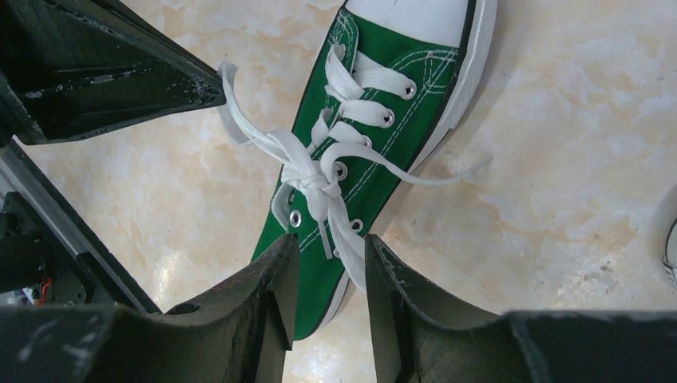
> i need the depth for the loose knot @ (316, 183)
It's roughly 16.0 cm from the lens.
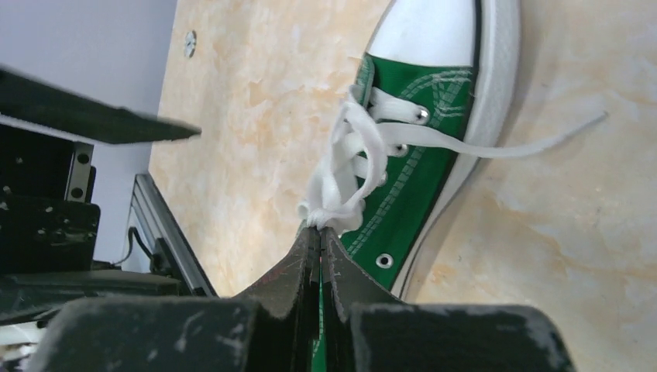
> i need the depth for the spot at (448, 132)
It's roughly 15.8 cm from the lens.
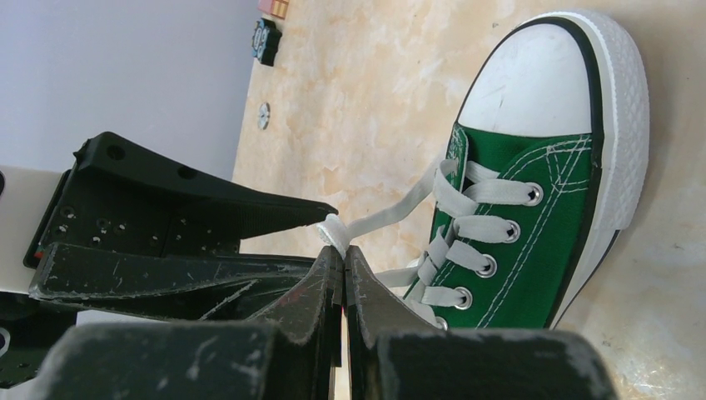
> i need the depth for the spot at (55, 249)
It's roughly 14.8 cm from the lens.
